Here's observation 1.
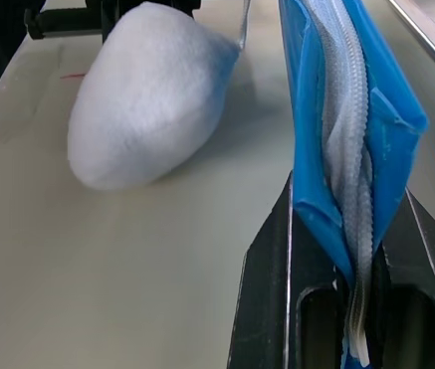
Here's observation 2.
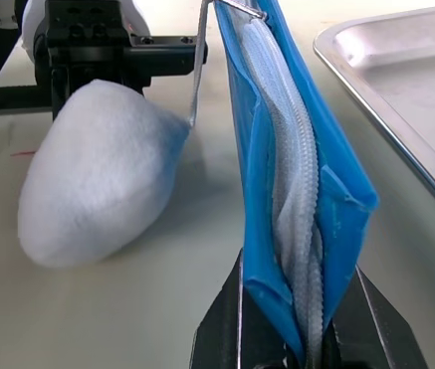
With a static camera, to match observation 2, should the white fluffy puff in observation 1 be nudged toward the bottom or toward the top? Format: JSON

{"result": "toward the bottom"}

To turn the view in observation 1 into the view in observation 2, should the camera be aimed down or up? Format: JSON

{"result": "up"}

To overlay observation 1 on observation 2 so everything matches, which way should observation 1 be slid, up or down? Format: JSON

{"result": "down"}

